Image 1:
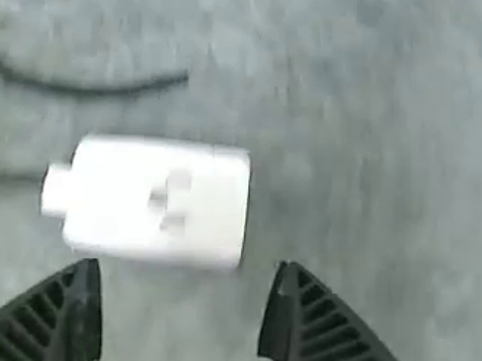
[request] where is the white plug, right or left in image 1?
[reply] left
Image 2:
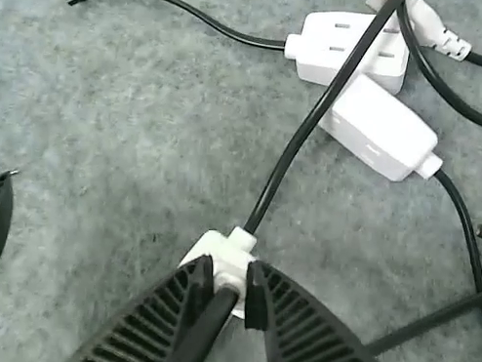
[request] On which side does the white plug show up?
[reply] right
